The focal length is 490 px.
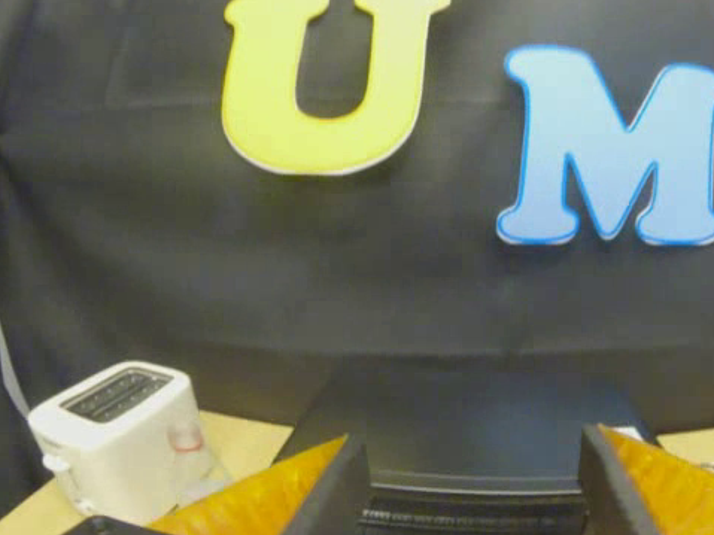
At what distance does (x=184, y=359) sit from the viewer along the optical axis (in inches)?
30.76

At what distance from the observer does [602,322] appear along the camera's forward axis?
0.62m

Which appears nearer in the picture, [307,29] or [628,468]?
[628,468]

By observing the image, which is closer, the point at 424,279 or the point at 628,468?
the point at 628,468

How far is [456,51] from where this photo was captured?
0.58 meters

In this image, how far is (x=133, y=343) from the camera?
799 mm

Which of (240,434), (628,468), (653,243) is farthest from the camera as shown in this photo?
(240,434)

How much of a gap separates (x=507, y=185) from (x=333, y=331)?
0.35 meters

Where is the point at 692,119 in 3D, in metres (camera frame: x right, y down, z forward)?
(0.467, -0.236, 0.522)

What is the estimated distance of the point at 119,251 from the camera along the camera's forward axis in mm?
748

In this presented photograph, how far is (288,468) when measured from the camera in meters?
0.13

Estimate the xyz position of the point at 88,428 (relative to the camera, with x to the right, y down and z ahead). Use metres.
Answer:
(-0.309, 0.204, 0.444)

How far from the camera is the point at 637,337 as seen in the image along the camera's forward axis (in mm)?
617

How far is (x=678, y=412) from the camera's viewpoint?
637mm

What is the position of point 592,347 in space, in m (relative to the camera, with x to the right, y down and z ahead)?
(0.341, 0.143, 0.635)

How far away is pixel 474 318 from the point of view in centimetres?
65.9

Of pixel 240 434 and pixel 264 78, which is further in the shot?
pixel 240 434

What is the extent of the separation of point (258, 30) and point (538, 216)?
0.52 m

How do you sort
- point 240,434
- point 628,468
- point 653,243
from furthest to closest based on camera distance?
point 240,434 > point 653,243 > point 628,468

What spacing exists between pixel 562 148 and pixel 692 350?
42.3cm

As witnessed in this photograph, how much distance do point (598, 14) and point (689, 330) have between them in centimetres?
56.7

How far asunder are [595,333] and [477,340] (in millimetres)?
176

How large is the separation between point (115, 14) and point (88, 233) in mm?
439
